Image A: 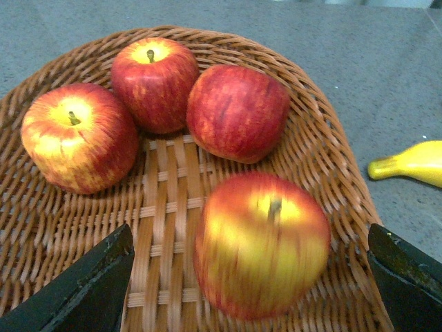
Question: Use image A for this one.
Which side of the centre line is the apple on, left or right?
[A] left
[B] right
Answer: A

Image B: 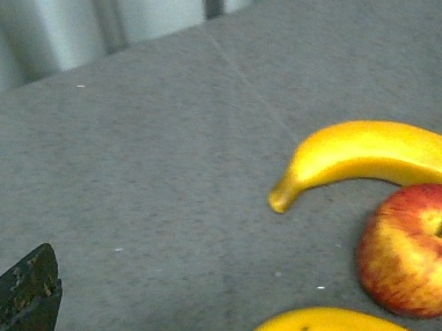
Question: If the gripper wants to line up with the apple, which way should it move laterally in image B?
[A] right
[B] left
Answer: A

